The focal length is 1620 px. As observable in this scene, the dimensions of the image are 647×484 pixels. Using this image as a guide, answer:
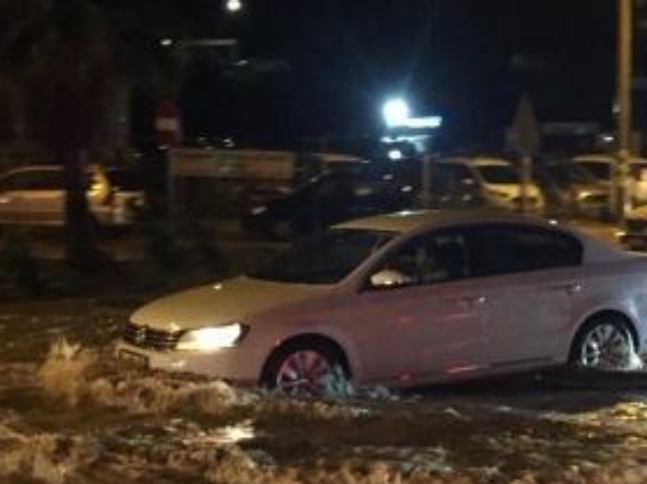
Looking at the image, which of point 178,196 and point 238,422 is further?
point 178,196

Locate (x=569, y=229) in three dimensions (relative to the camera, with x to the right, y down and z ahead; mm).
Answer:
(2024, -104, 13426)

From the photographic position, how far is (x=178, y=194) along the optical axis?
109 feet

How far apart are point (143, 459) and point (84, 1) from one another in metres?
12.2

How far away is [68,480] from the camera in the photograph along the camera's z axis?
9.73 meters

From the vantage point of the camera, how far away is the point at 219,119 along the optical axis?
63.9m

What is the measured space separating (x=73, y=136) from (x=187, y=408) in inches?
444

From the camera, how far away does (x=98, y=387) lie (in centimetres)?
1195

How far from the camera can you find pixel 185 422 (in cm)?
1104

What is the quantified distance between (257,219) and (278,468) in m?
19.8

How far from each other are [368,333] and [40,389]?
2700 mm

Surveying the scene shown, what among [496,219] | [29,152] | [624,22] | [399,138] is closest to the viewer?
[496,219]

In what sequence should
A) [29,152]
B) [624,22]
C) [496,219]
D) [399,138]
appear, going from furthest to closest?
[399,138], [29,152], [624,22], [496,219]

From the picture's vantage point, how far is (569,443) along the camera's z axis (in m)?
10.6

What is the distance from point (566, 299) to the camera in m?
12.9

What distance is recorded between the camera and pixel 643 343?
13.6 metres

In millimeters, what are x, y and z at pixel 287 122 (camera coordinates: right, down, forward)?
(-1429, -4724, 64768)

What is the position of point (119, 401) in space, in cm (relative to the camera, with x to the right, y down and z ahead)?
(-146, 114, 1158)

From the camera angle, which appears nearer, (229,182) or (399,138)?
(229,182)

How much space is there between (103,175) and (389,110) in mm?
26533

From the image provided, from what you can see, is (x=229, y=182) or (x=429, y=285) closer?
(x=429, y=285)

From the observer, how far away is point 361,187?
1186 inches

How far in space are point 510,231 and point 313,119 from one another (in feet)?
173
